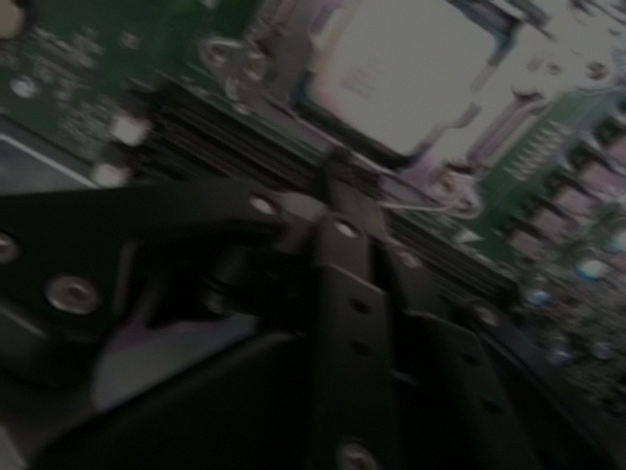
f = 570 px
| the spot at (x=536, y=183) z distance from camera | 181 mm. |
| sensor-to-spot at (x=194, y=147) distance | 187 mm. |
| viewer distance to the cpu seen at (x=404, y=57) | 155 mm. |
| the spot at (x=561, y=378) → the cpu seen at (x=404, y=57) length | 92 mm. |
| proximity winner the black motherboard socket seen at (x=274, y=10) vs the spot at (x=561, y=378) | The spot at (x=561, y=378). |
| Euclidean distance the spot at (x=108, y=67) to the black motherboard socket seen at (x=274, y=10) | 61 mm. |
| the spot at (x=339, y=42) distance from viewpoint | 155 mm. |
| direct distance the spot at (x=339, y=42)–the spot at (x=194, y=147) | 61 mm. |
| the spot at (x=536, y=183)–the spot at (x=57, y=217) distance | 148 mm. |
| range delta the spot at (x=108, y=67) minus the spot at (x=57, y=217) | 97 mm. |
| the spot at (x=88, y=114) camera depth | 190 mm. |
